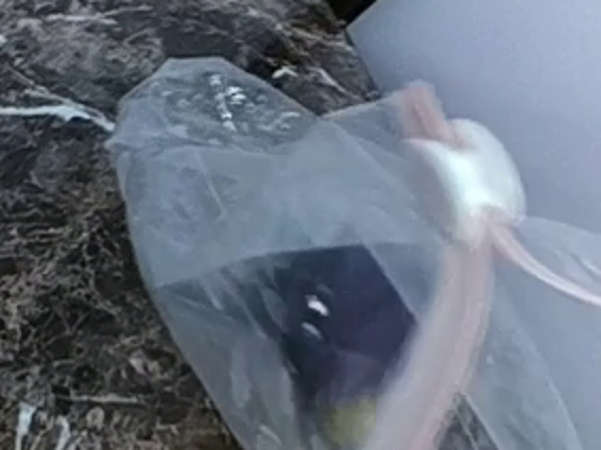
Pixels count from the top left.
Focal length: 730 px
| the spot at pixel (215, 404) z-depth (inches) | 13 |
| range to the spot at pixel (98, 75) (inches) | 15 |
| the spot at pixel (493, 122) distance from viewpoint (inches) | 24 |
